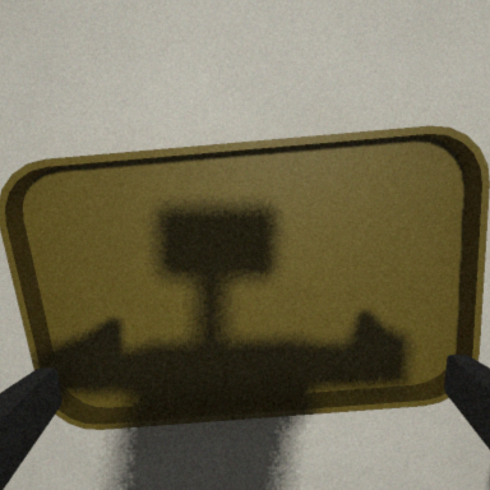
Prompt: Give me the in-plane correction for aiming the gripper at the spot at pixel column 466, row 141.
Response: Go 8.3 cm to the right and 6.6 cm up.

Prompt: how far is the hand from the tray at column 250, row 274 at the finger tips
Response: It's 6.8 cm.

Prompt: Are my finger tips less than 10 cm off from the spot at pixel column 250, row 338? Reply YES or NO.
Response: YES.

Prompt: How far forward of the tool tip is the spot at pixel column 170, row 305, along the tool axis?
Response: The spot at pixel column 170, row 305: 6.8 cm.

Prompt: How far does the spot at pixel column 466, row 141 lie from the point of view of this shot?
Response: 14.2 cm, roughly.

Prompt: What's the lateral misalignment of the spot at pixel column 170, row 305 relative to the jaws?
Response: Around 3.7 cm to the left.

